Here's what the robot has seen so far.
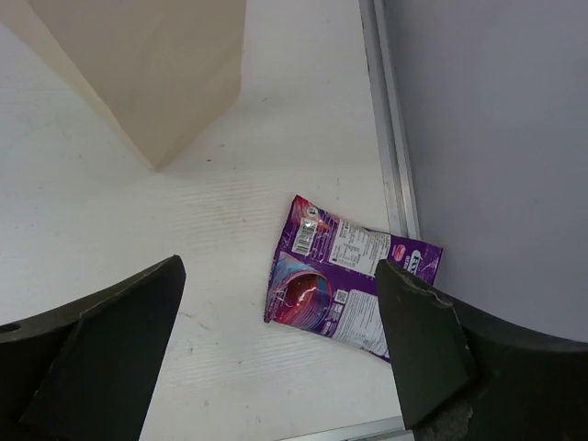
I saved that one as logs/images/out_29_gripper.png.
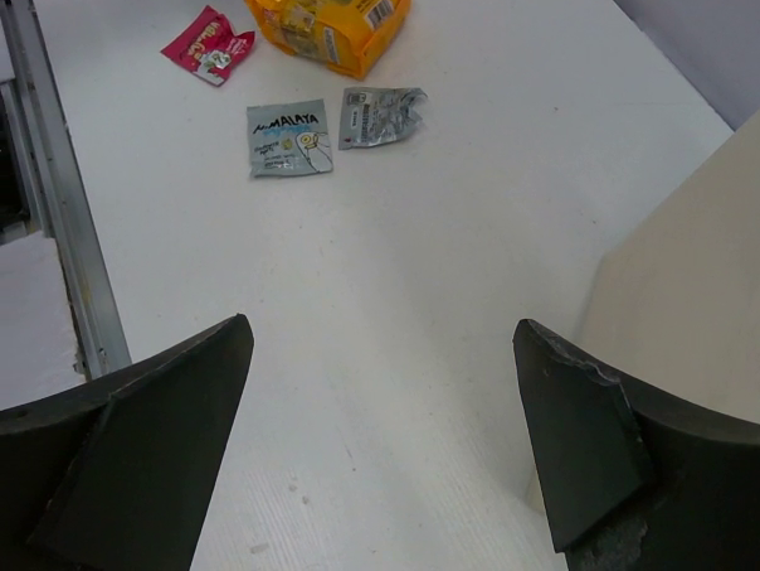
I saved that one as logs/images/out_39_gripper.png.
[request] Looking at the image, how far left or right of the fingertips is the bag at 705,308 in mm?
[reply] Right by 163 mm
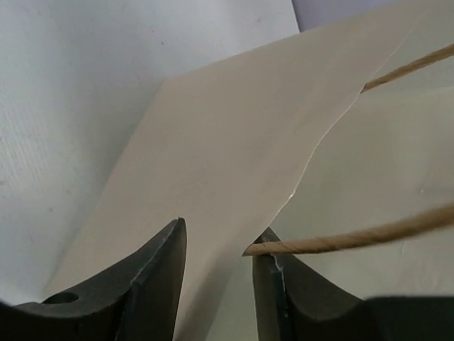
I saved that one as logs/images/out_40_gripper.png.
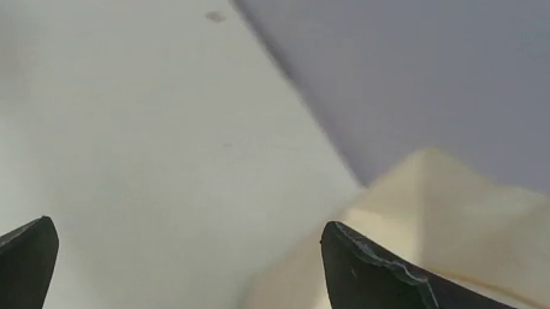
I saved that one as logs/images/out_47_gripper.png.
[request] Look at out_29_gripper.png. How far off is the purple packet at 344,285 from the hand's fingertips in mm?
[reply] About 222 mm
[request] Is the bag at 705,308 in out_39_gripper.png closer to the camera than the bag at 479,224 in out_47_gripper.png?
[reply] Yes
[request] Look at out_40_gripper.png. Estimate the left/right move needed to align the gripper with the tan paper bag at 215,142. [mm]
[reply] Left by 7 mm
